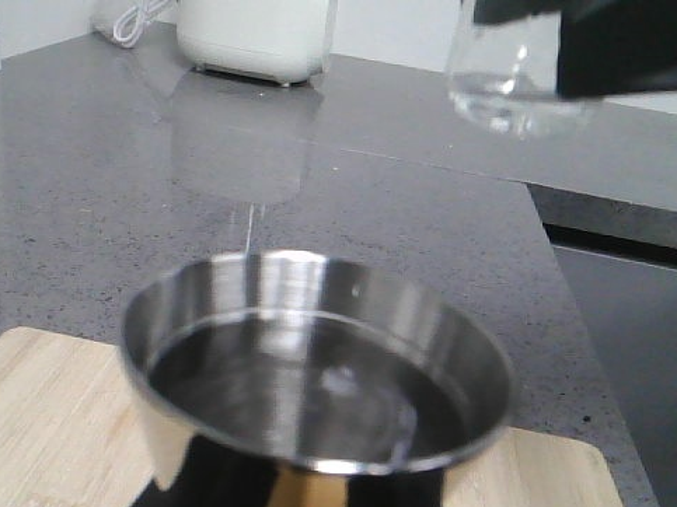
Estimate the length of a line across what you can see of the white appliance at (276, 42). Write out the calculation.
Real size ≈ 20.7 cm
Opposite edges: (178, 42), (331, 42)
Apparent size = 331 − 178 = 153 px
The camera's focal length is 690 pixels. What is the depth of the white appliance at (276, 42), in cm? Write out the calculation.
Distance from the camera = focal length × real size / apparent size = 690 × 20.7 / 153 = 93.4 cm
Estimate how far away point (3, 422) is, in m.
0.272
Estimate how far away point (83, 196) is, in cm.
52.6
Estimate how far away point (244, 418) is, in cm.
10.9
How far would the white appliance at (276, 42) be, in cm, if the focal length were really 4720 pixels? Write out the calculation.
Distance from the camera = focal length × real size / apparent size = 4720 × 20.7 / 153 = 638.6 cm
